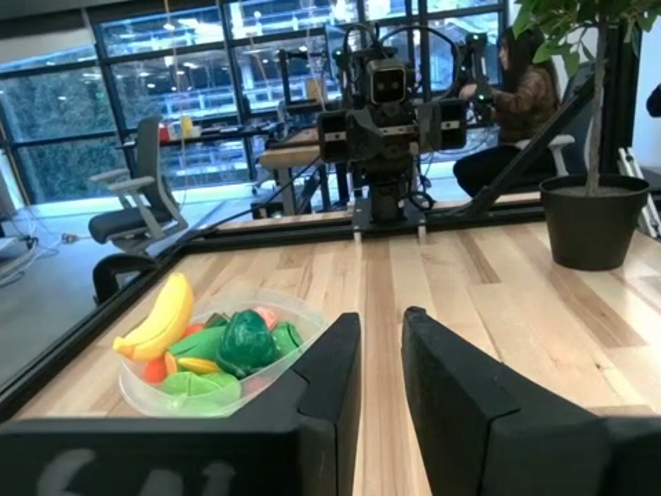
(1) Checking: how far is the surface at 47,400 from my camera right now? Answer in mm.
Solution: The surface at 47,400 is at a depth of 428 millimetres.
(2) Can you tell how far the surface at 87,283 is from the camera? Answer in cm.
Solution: The distance from the camera to the surface at 87,283 is 315.8 centimetres.
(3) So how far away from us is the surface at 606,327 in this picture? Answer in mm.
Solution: The surface at 606,327 appears at a camera distance of 425 millimetres.
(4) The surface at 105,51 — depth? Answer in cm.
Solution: The surface at 105,51 lies at roughly 433.2 centimetres from the camera.
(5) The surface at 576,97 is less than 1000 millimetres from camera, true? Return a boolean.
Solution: True
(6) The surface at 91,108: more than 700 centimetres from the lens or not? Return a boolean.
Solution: False
